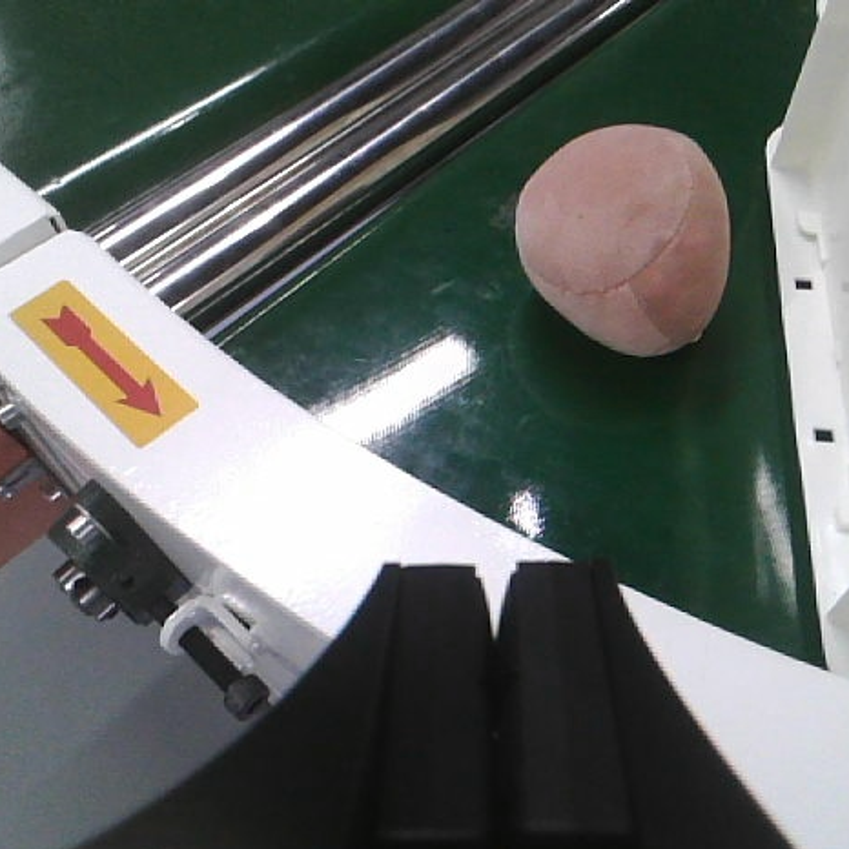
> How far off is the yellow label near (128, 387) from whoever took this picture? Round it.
Its depth is about 32 cm.
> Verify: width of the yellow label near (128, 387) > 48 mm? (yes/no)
no
